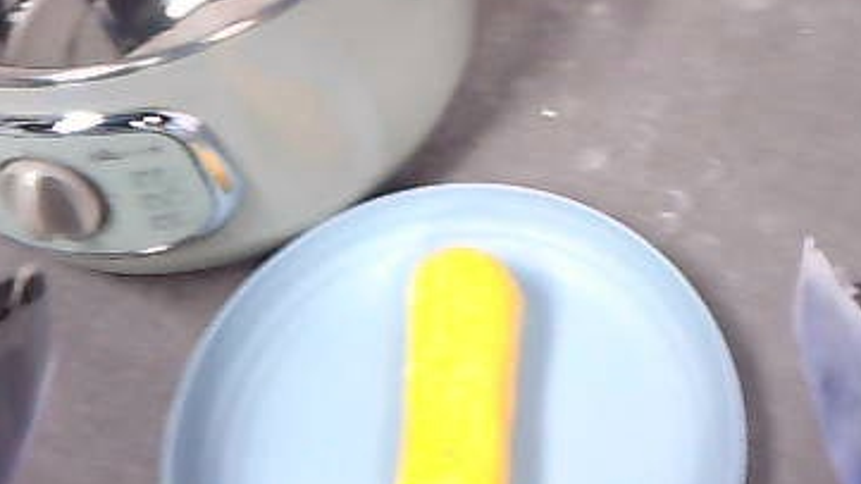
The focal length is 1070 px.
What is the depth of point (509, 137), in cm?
48.3
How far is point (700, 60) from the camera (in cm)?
49.5
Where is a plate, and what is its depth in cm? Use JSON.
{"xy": [280, 447], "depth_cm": 39.4}
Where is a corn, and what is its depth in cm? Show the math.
Location: (466, 303)
Edge pixels: (405, 417), (512, 423)
Apparent size = sqrt((512 - 405)^2 + (423 - 417)^2) = 107 px
Physical size: about 3.6 cm
Depth = focal length * physical size / apparent size = 1070 * 3.6 / 107 = 36.0 cm
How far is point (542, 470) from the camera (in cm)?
37.3
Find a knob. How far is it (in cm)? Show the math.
Location: (51, 201)
Edge pixels: (1, 199), (103, 199)
Apparent size = 103 - 1 = 102 px
Physical size: about 3.9 cm
Depth = focal length * physical size / apparent size = 1070 * 3.9 / 102 = 40.9 cm
